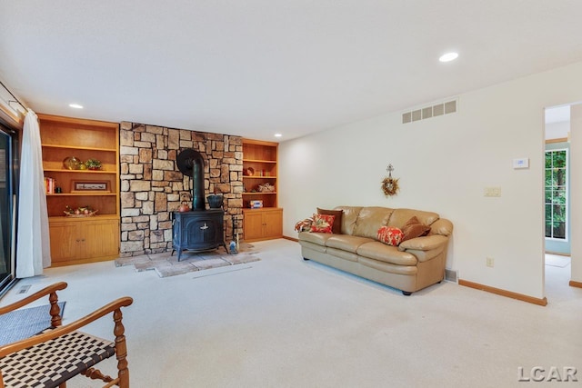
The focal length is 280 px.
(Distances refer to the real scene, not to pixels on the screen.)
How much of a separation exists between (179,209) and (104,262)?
154 cm

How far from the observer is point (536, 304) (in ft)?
9.97

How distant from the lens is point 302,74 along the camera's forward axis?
3.01 m

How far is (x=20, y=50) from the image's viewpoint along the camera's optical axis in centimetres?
246

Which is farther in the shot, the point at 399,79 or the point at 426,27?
the point at 399,79

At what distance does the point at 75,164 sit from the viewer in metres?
5.03

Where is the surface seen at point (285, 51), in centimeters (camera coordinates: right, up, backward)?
(-4, 127, -250)

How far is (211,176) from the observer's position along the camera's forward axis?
19.8 feet

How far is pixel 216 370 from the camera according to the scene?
1.99 meters

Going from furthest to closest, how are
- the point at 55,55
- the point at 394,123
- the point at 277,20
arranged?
the point at 394,123
the point at 55,55
the point at 277,20

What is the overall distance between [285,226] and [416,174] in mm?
3722

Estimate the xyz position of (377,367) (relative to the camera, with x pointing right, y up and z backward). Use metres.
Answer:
(0.62, -1.25, -2.01)

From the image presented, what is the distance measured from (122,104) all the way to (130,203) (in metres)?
1.91

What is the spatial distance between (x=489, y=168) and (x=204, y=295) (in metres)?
3.80

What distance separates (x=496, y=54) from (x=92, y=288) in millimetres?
5218

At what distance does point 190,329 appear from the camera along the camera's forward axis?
256cm

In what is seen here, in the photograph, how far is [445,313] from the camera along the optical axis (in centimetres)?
284

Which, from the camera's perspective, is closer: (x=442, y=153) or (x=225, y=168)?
(x=442, y=153)

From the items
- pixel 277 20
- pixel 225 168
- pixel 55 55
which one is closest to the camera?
pixel 277 20

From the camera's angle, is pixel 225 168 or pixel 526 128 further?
pixel 225 168

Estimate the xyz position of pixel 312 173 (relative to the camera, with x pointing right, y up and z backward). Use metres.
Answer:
(0.48, 0.47, -6.23)

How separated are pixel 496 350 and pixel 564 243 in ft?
15.2

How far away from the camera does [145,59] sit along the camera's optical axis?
8.66 ft
